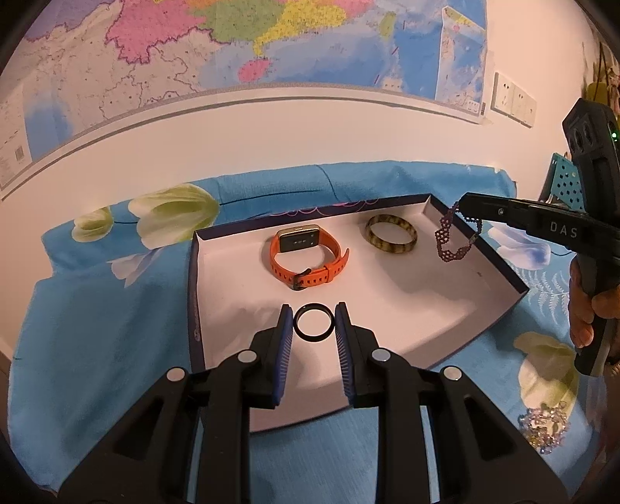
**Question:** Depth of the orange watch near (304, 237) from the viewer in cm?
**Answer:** 23.1 cm

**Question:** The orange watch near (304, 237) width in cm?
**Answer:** 6.7 cm

